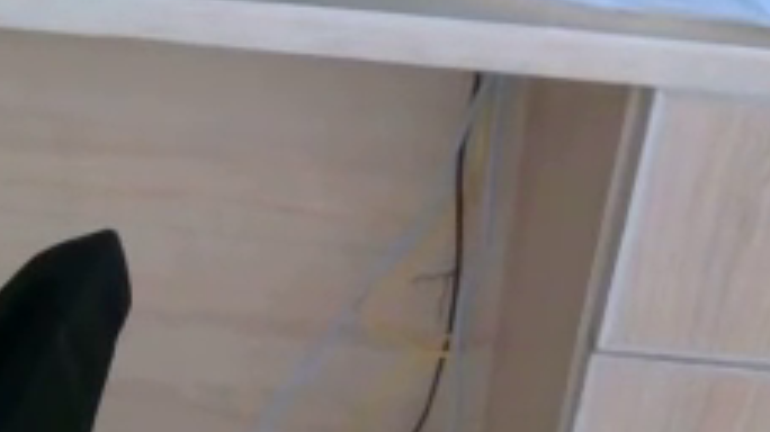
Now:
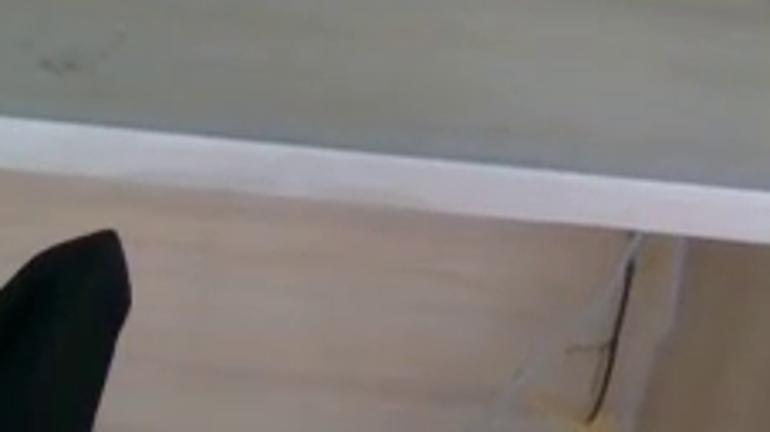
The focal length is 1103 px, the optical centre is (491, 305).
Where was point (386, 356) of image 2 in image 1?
[244, 288]
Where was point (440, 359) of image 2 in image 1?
[295, 290]
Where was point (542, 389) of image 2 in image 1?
[395, 320]
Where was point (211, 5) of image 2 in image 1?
out of view
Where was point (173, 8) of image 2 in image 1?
out of view
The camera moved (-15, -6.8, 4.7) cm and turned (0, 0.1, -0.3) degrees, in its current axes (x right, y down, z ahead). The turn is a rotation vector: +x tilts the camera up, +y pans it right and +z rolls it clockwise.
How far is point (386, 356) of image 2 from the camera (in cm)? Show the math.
Match in image 1: (244, 288)
Lens distortion: small
With the camera's turn undone = (244, 288) rotated by (0, -0.1, 0.3) degrees = (242, 287)
Disparity in x = 242 - 386 = -144 px
Pixels from centre = 242 - 491 = -249 px
Depth = (focal length * move right - pixels from centre * move ahead) / disparity = (1103 * (-15) - (-249) * 4.7) / (-144) = (-16545 - (-1170.3)) / (-144) = -15374.7 / (-144) = 106.8 cm
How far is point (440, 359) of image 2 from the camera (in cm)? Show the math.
Match in image 1: (295, 290)
Lens distortion: small
With the camera's turn undone = (295, 290) rotated by (0, -0.1, 0.3) degrees = (293, 289)
Disparity in x = 293 - 440 = -147 px
Pixels from centre = 293 - 491 = -198 px
Depth = (focal length * move right - pixels from centre * move ahead) / disparity = (1103 * (-15) - (-198) * 4.7) / (-147) = (-16545 - (-930.6)) / (-147) = -15614.4 / (-147) = 106.2 cm
